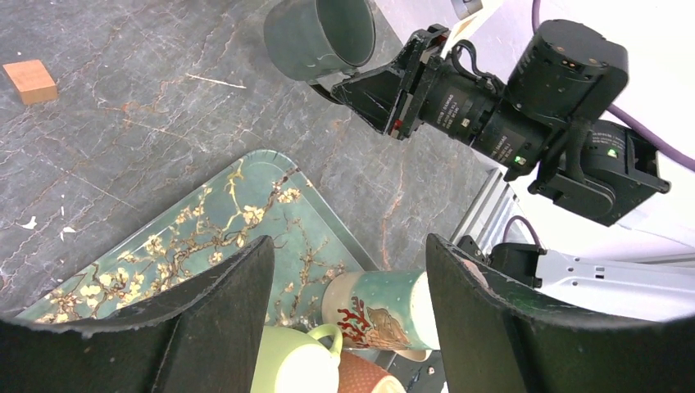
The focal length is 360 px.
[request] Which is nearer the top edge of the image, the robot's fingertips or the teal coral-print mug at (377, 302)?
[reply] The robot's fingertips
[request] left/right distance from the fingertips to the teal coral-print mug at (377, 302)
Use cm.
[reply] Right 2.6 centimetres
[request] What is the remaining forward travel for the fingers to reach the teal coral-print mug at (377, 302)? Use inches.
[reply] Approx. 2.4 inches
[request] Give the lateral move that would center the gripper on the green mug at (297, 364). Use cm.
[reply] Left 4.2 centimetres
